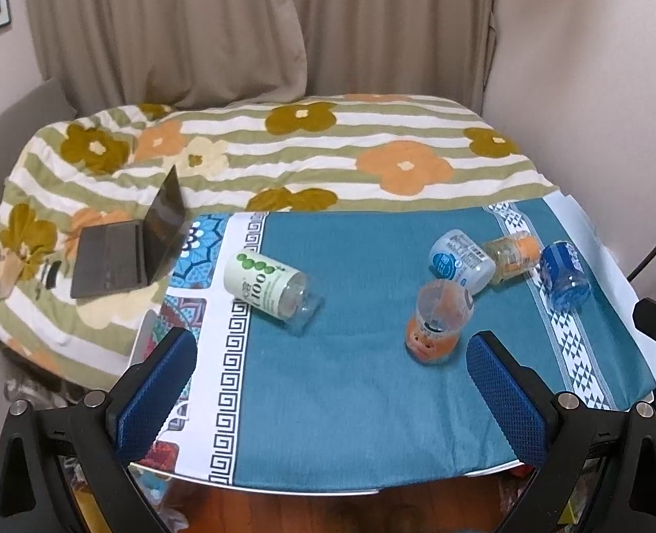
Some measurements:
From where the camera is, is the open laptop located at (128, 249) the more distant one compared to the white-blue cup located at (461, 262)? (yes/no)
Yes.
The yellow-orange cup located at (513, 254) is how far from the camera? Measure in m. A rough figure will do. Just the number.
0.37
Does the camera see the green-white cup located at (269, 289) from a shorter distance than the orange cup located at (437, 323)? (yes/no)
No.
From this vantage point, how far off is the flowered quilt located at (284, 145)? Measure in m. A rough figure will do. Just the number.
0.99
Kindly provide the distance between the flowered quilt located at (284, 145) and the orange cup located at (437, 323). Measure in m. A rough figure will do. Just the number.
0.87
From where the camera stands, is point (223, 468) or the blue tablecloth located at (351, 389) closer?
point (223, 468)
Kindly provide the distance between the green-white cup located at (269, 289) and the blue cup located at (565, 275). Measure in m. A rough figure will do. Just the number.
0.38
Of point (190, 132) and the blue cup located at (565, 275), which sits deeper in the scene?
point (190, 132)
